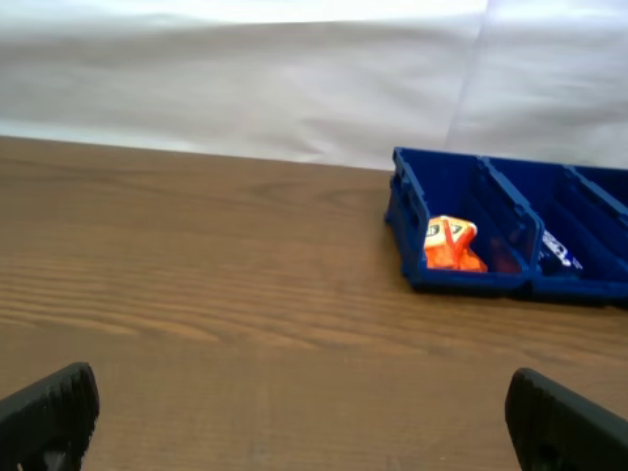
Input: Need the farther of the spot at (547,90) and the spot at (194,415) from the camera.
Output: spot at (547,90)
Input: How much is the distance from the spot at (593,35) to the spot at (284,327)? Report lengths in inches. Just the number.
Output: 20.3
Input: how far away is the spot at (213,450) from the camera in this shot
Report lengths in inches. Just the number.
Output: 9.7
